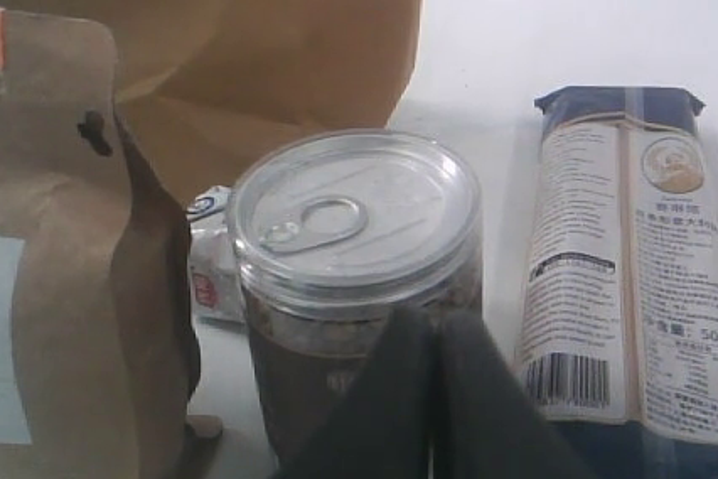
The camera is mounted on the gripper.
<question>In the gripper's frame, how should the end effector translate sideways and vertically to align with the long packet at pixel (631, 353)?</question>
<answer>7.8 cm to the right, 11.4 cm down</answer>
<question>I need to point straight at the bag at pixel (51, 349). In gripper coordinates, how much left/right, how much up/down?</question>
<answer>11.3 cm to the left, 7.1 cm down</answer>
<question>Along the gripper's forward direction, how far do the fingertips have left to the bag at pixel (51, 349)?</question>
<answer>11.3 cm</answer>
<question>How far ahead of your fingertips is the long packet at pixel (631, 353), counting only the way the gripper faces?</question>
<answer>17.2 cm</answer>
